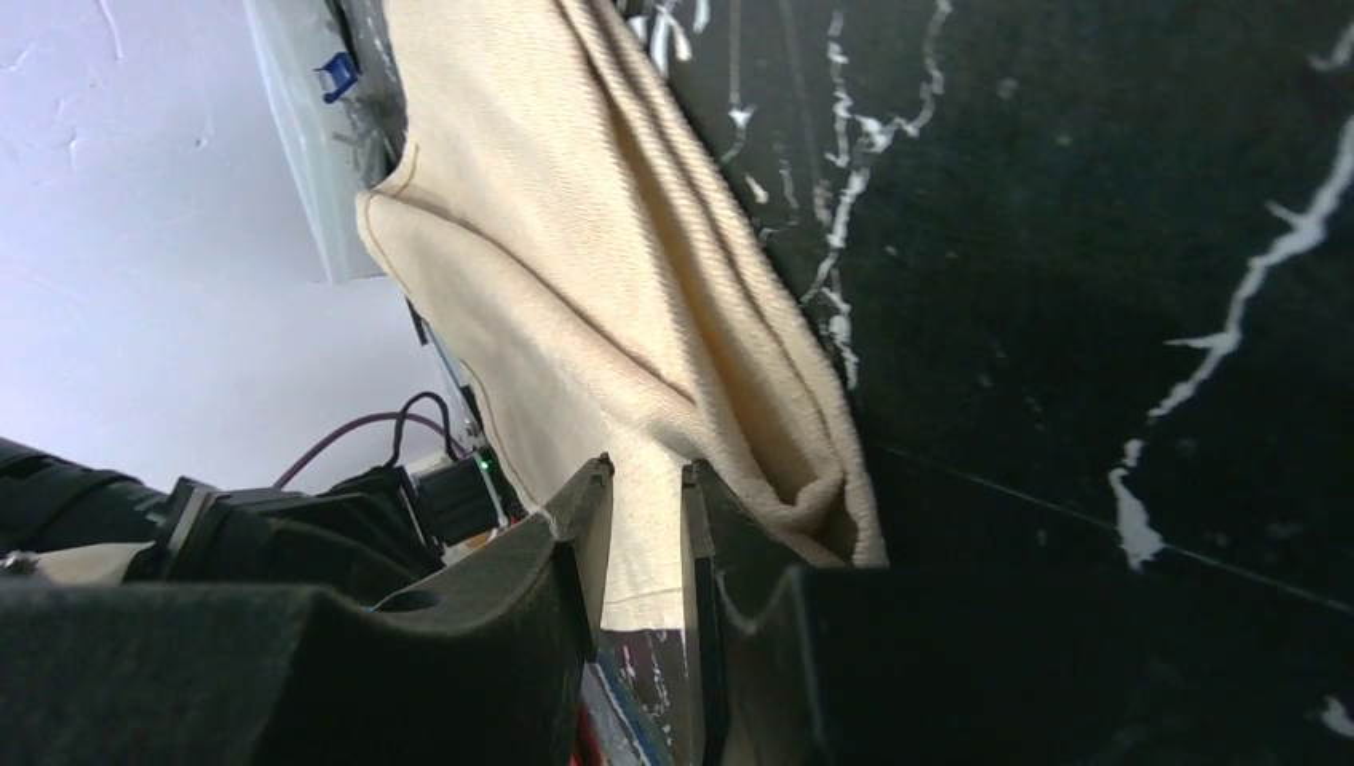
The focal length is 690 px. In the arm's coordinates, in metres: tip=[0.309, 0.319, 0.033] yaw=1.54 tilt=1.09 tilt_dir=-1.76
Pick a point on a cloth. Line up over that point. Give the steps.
Cloth: at (551, 222)
Where the gripper would land: (668, 461)
Offset right in the picture ≈ -0.062 m
Offset up in the picture ≈ 0.029 m
Picture right, in the arm's axes = (cos(yaw), sin(yaw)) = (cos(1.54), sin(1.54)) = (0.031, 1.000)
Picture up, in the arm's axes = (-sin(yaw), cos(yaw)) = (-1.000, 0.031)
Move = offset right × picture right + offset up × picture up = -0.062 × (0.031, 1.000) + 0.029 × (-1.000, 0.031) = (-0.031, -0.061) m
Target = tip + move = (0.309, 0.319) + (-0.031, -0.061) = (0.278, 0.258) m
Length of the move = √((-0.031)² + (-0.061)²) = 0.068 m
Lined up before the move (within 0.02 m)? 0.068 ≥ 0.02, so no
